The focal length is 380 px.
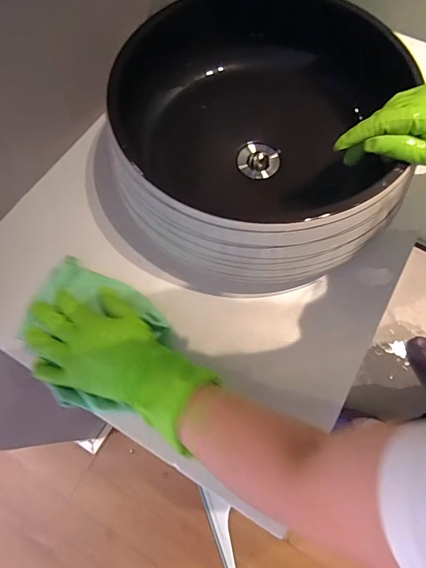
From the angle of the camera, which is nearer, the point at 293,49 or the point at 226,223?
the point at 226,223

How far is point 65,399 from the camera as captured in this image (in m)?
0.427

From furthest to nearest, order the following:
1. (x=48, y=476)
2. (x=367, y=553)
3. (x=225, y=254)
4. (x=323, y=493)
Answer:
1. (x=48, y=476)
2. (x=225, y=254)
3. (x=323, y=493)
4. (x=367, y=553)

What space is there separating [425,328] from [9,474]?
4.036ft

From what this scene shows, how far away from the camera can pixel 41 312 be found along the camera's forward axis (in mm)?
462

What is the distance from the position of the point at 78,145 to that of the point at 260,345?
39.1 cm

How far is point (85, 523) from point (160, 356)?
2.606 feet

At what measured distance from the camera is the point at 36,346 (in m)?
0.453

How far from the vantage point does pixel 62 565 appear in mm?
949

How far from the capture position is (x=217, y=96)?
527 mm

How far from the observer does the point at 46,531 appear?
0.963m

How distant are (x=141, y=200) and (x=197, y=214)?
0.077 metres

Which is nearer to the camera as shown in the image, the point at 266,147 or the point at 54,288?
the point at 54,288

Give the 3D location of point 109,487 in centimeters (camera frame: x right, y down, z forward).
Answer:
(-25.3, 49.8, 99.2)

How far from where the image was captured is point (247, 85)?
522 millimetres

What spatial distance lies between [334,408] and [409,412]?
2.275 ft

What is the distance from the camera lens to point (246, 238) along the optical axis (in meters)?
0.357

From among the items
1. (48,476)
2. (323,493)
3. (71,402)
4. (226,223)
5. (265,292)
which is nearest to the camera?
(323,493)

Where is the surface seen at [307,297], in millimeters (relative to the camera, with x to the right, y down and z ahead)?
(121, 15, 473)

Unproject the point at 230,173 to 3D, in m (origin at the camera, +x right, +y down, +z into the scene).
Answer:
(0.026, -0.158, 0.521)

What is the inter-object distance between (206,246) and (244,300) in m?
0.119

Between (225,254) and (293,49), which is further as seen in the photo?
(293,49)

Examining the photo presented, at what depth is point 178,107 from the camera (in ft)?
1.719
